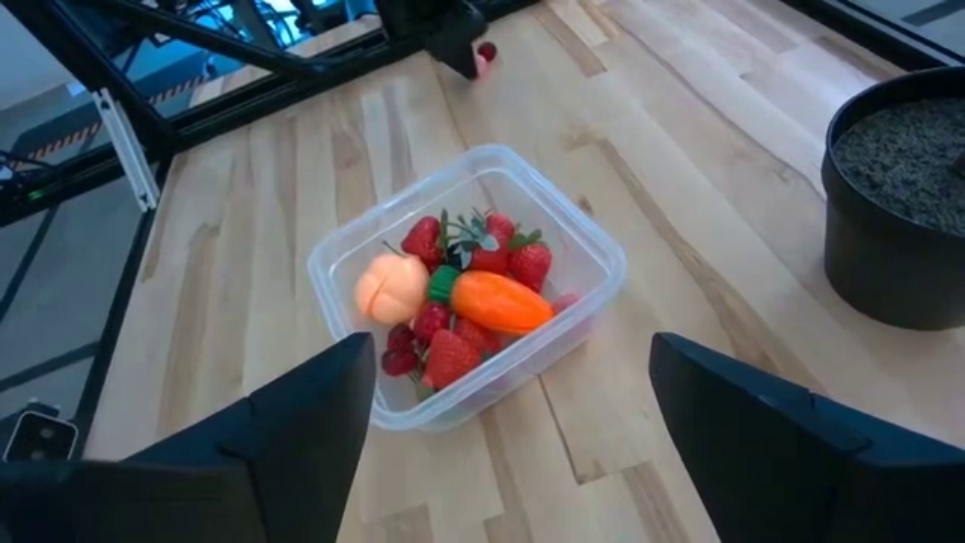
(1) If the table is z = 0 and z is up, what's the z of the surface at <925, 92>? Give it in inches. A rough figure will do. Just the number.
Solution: 3
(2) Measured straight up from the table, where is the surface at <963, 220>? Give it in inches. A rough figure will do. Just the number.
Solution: 3
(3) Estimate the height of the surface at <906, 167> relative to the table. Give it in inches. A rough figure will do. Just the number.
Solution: 3
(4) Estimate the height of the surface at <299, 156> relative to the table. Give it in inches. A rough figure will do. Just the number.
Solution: 0
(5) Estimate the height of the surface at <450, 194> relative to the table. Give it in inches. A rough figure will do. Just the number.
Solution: 2
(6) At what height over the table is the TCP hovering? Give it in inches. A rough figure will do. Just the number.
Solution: 8
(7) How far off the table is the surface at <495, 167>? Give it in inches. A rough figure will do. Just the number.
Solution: 2
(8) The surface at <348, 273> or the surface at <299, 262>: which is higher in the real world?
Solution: surface at <348, 273>
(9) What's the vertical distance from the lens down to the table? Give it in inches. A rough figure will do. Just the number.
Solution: 11
